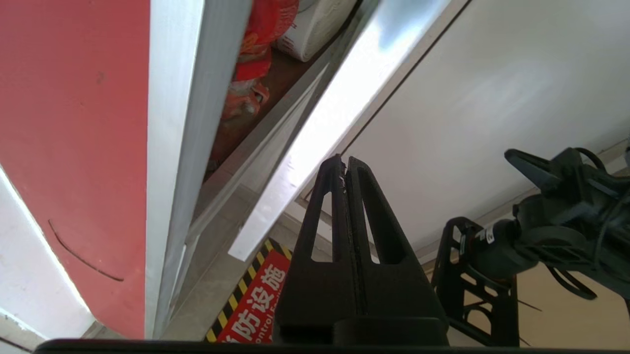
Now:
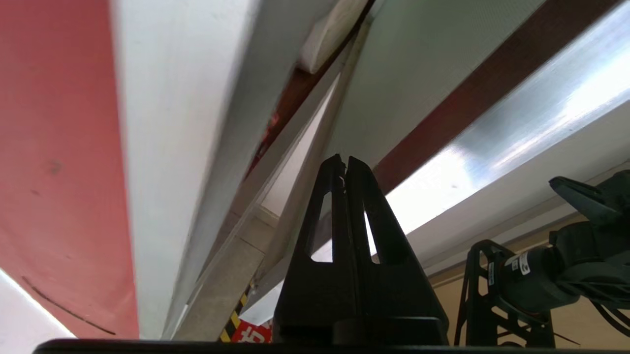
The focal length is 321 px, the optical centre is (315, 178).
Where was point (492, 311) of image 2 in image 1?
[462, 277]
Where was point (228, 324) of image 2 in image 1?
[226, 306]
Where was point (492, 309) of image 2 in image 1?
[461, 275]
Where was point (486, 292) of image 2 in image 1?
[456, 261]
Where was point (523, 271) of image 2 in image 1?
[489, 240]
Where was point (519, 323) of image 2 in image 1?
[486, 289]
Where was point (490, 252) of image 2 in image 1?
[463, 227]
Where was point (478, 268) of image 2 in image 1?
[451, 240]
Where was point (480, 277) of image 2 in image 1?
[452, 248]
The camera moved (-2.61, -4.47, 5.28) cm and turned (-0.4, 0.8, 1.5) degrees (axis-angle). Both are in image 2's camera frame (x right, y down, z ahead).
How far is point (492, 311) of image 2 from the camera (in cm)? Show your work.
Same point in image 1: (462, 277)
Lens distortion: small
With the camera's turn undone = (462, 277) rotated by (0.4, -0.8, -1.5) degrees = (459, 270)
Shift in y = 270 - 311 = -41 px
Pixels from centre = 270 - 178 = 92 px
Depth = (focal length × move down - pixels from centre × move ahead) / shift = (321 × (-4.47) - 92 × 5.28) / (-41) = (-1434.87 - 485.76) / (-41) = -1920.63 / (-41) = 46.8 cm
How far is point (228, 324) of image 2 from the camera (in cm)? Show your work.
Same point in image 1: (226, 306)
Lens distortion: small
With the camera's turn undone = (226, 306) rotated by (0.4, -0.8, -1.5) degrees = (225, 306)
Shift in y = 306 - 324 = -18 px
Pixels from centre = 306 - 178 = 128 px
Depth = (focal length × move down - pixels from centre × move ahead) / shift = (321 × (-4.47) - 128 × 5.28) / (-18) = (-1434.87 - 675.84) / (-18) = -2110.71 / (-18) = 117.3 cm
